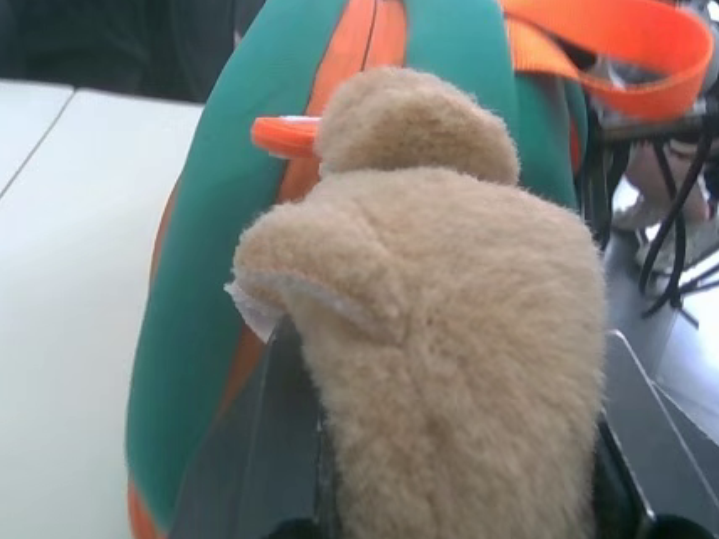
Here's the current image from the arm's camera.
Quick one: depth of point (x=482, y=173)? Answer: about 0.083 metres
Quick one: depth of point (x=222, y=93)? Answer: about 0.129 metres
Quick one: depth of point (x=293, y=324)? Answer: about 0.070 metres
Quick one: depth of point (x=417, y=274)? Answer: about 0.062 metres
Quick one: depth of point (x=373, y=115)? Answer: about 0.077 metres
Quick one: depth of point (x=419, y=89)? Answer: about 0.078 metres
